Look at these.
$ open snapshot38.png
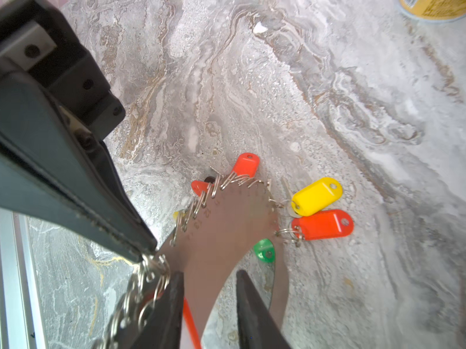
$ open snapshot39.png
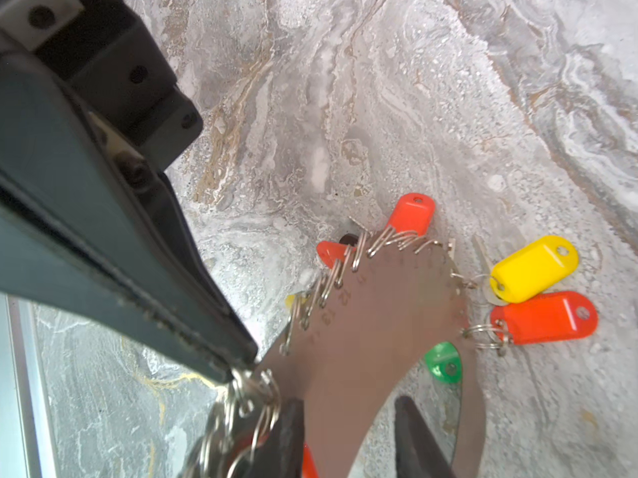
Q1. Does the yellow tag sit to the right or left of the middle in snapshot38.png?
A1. Right.

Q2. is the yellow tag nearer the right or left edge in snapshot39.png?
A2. Right.

